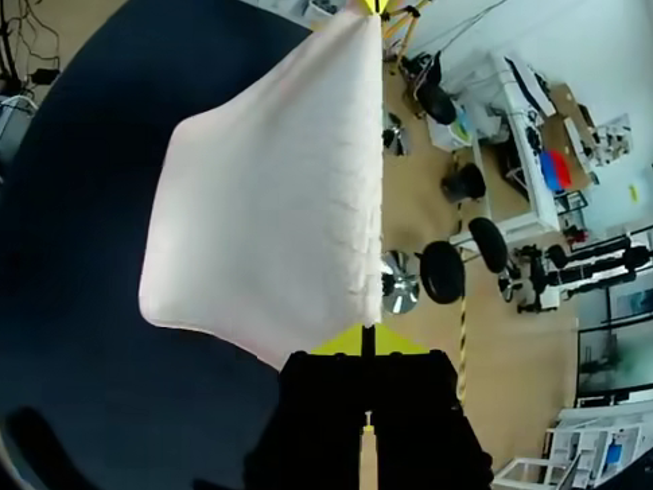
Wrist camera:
From the camera's viewpoint, is pixel [566, 296] closer in than pixel [272, 405]? Answer: nope
Find the depth of pixel [306, 4]. I need it in cm. No need to be exact. Tell me briefly. Answer: The camera is 126 cm from pixel [306, 4].
In this picture, how far from the camera is pixel [543, 191] (cm)? No need to be exact. Tell me briefly. Answer: I'd estimate 129 cm.
Please report the distance between the lens and pixel [430, 238]. I need it in cm. No need to be exact. Tell me briefly. Answer: Somewhere near 170 cm.
Is pixel [206, 38] less than 20 cm away from where the picture was taken? Answer: nope
